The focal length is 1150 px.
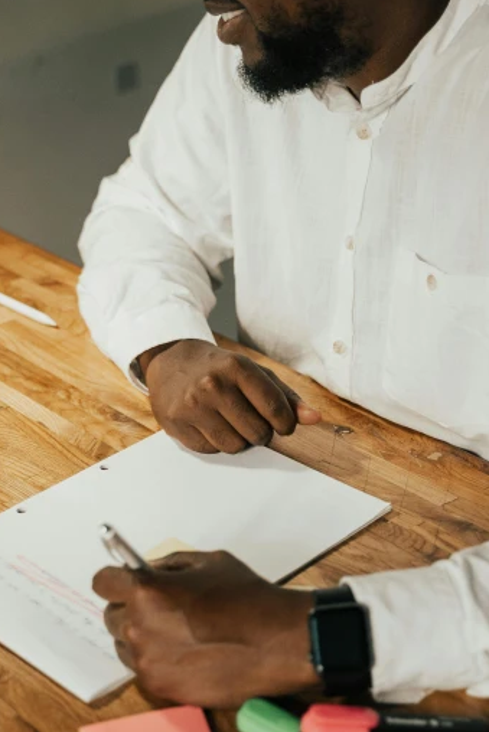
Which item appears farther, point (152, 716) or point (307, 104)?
point (307, 104)

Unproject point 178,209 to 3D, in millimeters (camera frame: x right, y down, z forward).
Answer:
(-90, -211, 1566)

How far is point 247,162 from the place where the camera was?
4.82ft

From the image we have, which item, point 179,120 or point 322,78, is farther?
point 179,120

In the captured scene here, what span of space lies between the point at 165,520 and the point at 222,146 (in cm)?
65

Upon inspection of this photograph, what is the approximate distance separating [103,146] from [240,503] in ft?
7.77

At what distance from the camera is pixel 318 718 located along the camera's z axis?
78 cm

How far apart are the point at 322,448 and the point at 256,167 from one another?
449mm

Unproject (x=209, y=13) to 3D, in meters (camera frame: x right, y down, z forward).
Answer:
(-0.04, -0.41, 1.36)

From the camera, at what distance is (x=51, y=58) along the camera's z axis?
10.1 feet

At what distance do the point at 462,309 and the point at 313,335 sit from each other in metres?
0.27

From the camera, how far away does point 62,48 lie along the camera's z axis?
3.10 m

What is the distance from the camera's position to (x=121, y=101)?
327cm

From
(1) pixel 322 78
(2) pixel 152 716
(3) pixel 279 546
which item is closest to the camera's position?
(2) pixel 152 716

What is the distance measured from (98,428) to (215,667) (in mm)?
455

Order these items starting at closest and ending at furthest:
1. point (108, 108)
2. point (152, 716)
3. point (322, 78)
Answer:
point (152, 716) → point (322, 78) → point (108, 108)

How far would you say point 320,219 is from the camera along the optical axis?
1.39 metres

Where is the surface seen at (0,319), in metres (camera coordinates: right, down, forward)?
(-0.31, -0.06, 1.49)

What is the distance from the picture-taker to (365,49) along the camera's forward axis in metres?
1.20

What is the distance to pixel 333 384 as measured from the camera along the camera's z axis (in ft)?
4.48

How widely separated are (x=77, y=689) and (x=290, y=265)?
72 cm

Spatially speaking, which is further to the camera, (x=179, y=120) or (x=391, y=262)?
(x=179, y=120)

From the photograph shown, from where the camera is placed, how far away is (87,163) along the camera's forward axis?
327 cm
